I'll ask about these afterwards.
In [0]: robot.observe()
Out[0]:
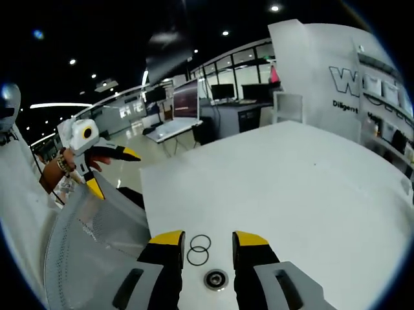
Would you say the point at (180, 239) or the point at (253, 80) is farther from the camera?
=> The point at (253, 80)
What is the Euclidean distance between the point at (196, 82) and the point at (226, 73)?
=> 4156 millimetres
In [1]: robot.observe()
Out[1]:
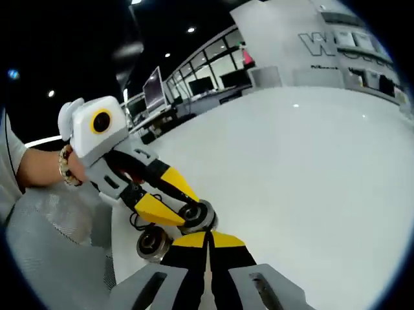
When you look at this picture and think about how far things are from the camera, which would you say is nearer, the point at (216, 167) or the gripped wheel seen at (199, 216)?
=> The gripped wheel seen at (199, 216)
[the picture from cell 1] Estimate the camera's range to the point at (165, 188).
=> 145 millimetres
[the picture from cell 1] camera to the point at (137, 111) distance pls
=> 3078 millimetres
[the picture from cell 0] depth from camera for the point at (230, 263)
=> 205 millimetres
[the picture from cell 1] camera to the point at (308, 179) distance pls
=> 129 millimetres
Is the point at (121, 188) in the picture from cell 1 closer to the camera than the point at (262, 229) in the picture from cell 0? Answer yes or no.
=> Yes
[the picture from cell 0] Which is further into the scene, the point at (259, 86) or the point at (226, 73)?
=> The point at (226, 73)
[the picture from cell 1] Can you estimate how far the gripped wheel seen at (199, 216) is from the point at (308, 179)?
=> 131 millimetres
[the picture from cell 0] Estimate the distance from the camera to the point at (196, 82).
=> 598 millimetres
